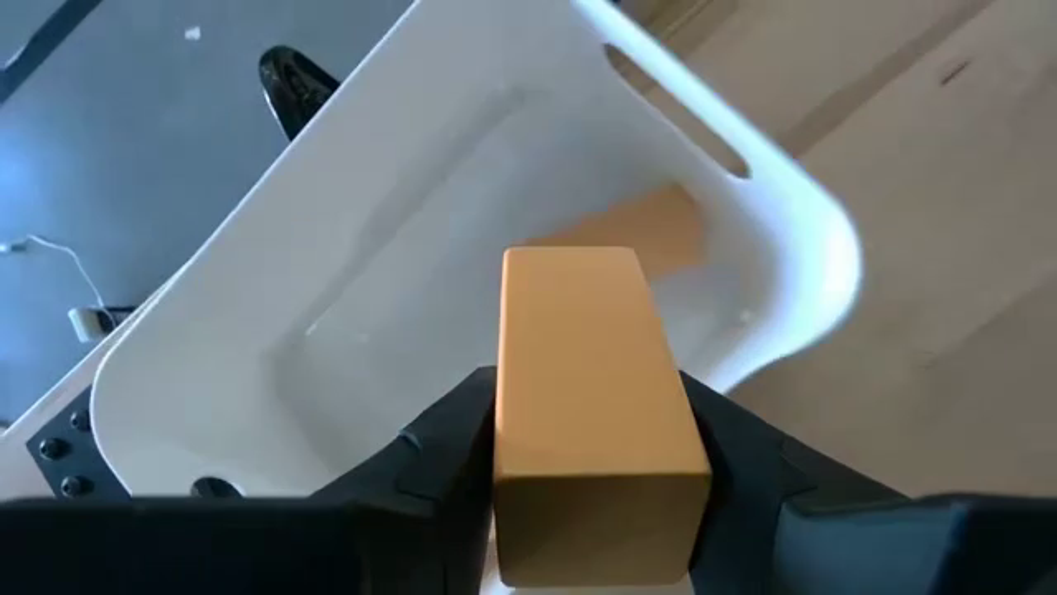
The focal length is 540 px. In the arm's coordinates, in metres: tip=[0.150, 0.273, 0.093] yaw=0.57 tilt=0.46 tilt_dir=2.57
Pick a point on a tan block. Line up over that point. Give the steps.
Tan block: pixel (603, 473)
Going straight down, the gripper lands at: (581, 395)
Gap right in the image: about 0.007 m
Gap up in the image: about -0.007 m
Image right, in the arm's axes = (cos(yaw), sin(yaw)) = (cos(0.57), sin(0.57)) = (0.842, 0.540)
Image up, in the arm's axes = (-sin(yaw), cos(yaw)) = (-0.540, 0.842)
Move = gap right * image right + gap up * image up = 0.007 * (0.842, 0.540) + (-0.007) * (-0.540, 0.842) = (0.010, -0.002) m
Goal = tip + move = (0.150, 0.273) + (0.010, -0.002) = (0.160, 0.271) m
Distance to move = sqrt(0.010^2 + (-0.002)^2) = 0.010 m
Already lined up (within 0.02 m)? 0.010 < 0.02, so yes
